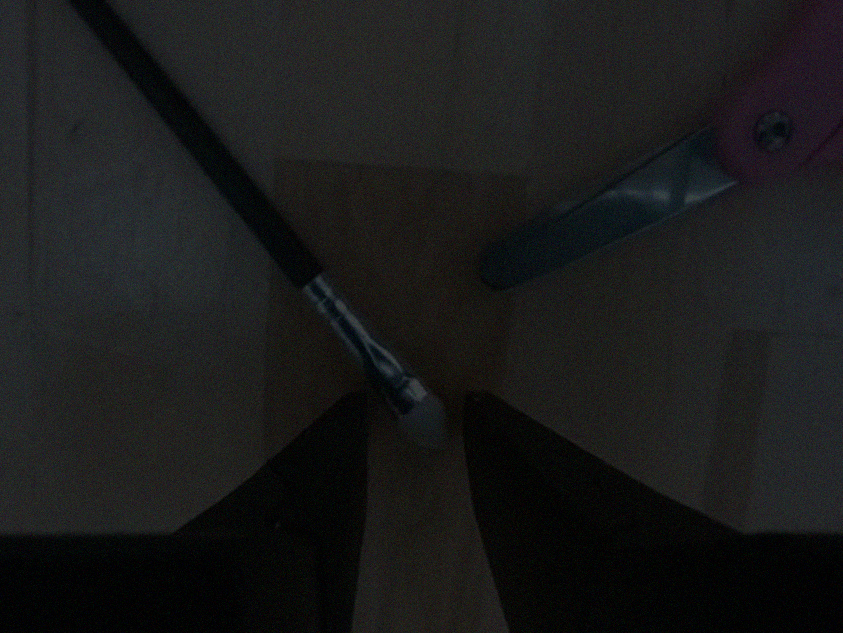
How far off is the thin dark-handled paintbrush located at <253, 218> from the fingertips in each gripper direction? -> Left: 31 millimeters / up: 38 millimeters / forward: 5 millimeters
